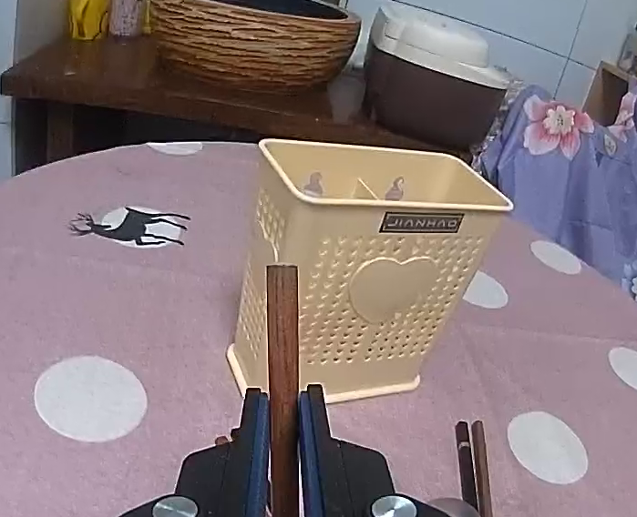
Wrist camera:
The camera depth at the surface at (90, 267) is 41.6 cm.
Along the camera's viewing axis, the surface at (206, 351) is 37.3 cm out.
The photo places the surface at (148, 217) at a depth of 49.5 cm.
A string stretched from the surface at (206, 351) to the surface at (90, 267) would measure 12.5 cm.
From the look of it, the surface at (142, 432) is 30.2 cm from the camera.
